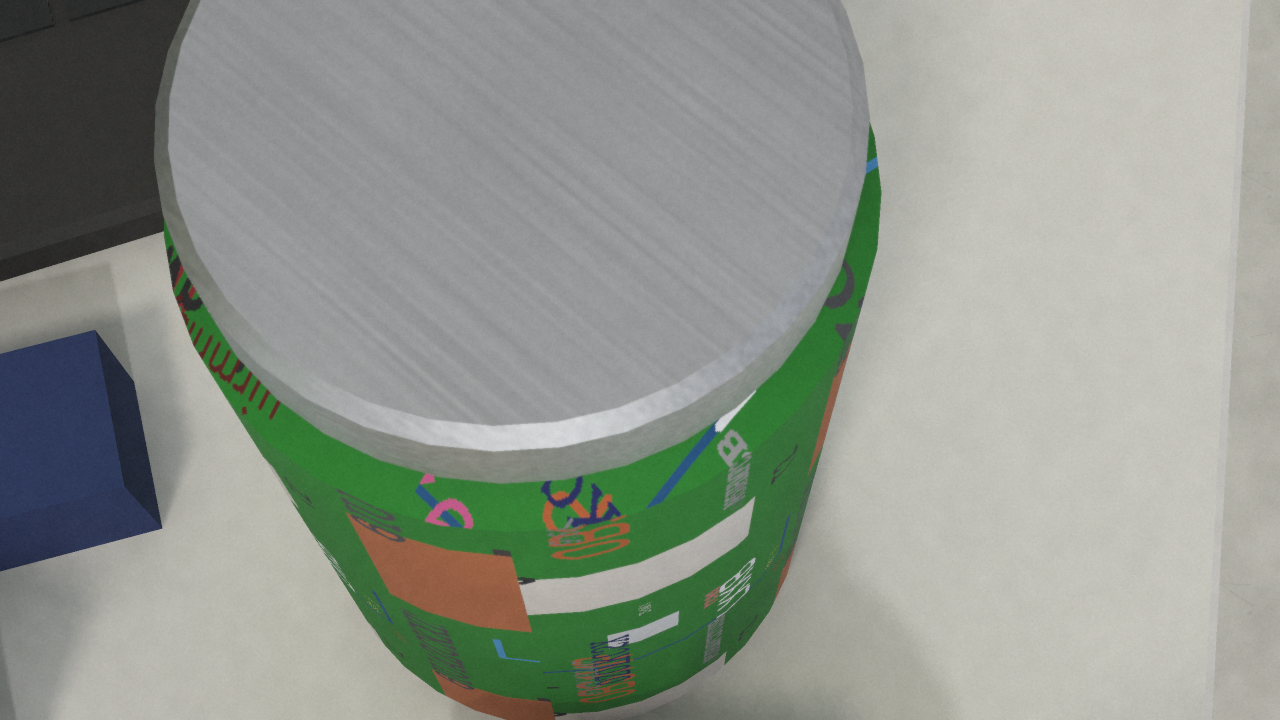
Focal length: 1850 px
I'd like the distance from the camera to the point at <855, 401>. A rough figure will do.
14 inches, roughly.
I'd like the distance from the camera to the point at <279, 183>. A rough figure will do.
8 inches, roughly.
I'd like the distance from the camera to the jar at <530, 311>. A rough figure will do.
7 inches, roughly.
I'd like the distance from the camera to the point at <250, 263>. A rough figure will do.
8 inches, roughly.
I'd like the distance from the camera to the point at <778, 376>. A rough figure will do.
8 inches, roughly.
